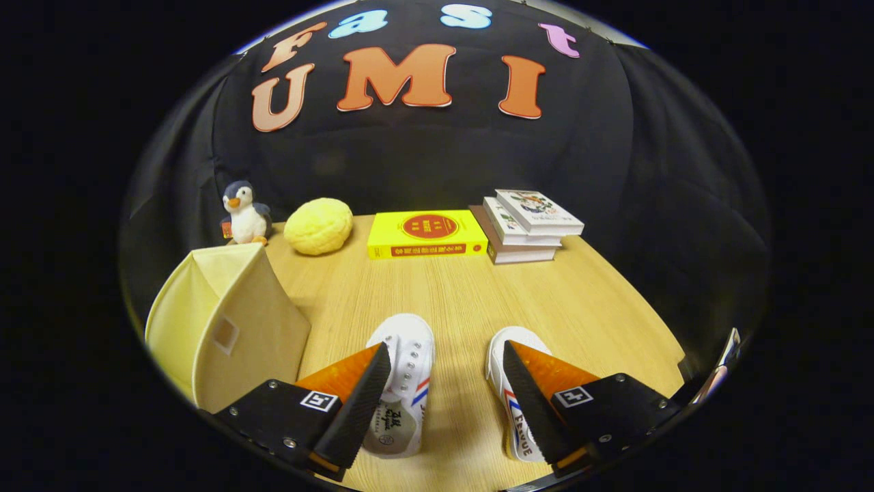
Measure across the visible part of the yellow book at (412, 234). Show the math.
True span: about 25.9 cm
Endpoints: (369, 236), (482, 231)
Span in the image = sqrt((482 - 369)^2 + (236 - 231)^2) = 113 px
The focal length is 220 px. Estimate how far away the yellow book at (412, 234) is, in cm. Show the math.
Depth = focal length * true span / span in the image = 220 * 25.9 / 113 = 50.4 cm
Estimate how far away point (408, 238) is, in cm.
48.0
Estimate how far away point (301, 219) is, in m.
0.413
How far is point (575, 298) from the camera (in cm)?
36.3
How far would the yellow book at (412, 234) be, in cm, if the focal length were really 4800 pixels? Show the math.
Depth = focal length * true span / span in the image = 4800 * 25.9 / 113 = 1100.2 cm
